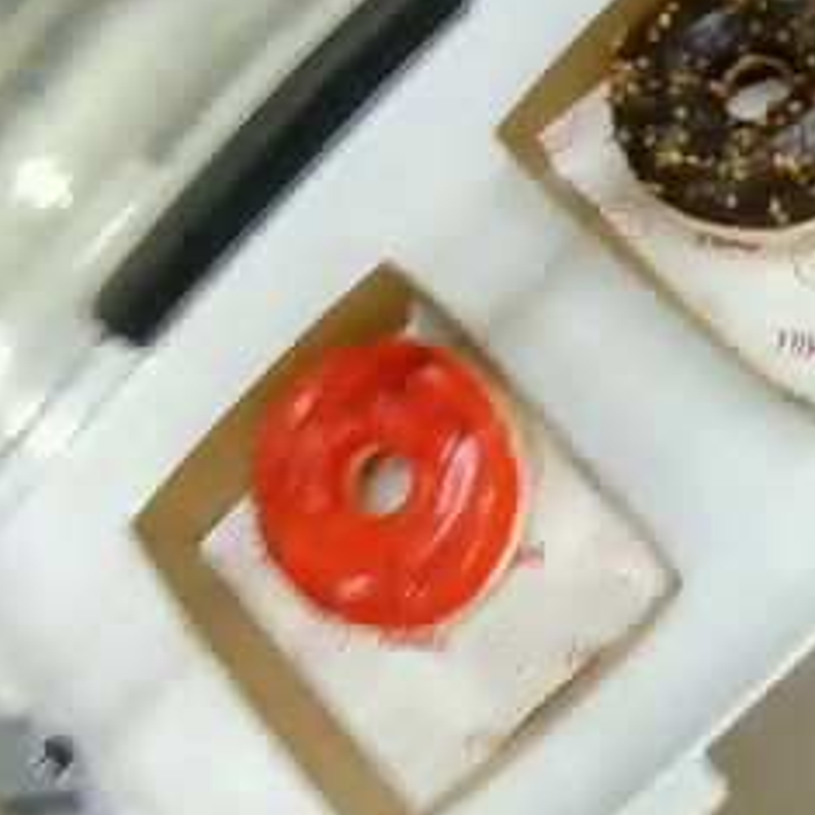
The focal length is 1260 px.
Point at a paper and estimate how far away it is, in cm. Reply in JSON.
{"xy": [809, 313], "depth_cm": 38.1}
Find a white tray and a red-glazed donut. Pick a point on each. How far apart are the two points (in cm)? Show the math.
White tray: at (778, 511), depth ≈ 38.0 cm
Red-glazed donut: at (386, 400), depth ≈ 37.7 cm
Gap across the image ≈ 12.4 cm
Depth gap = 38.0 − 37.7 = 0.3 cm
Distance = √(gap across the image² + depth gap²) = √(12.4² + 0.3²) = 12.4 cm
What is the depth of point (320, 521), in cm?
37.4
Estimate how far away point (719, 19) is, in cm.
37.5
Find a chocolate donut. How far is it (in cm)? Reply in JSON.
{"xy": [740, 26], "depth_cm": 37.3}
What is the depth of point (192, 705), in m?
0.395
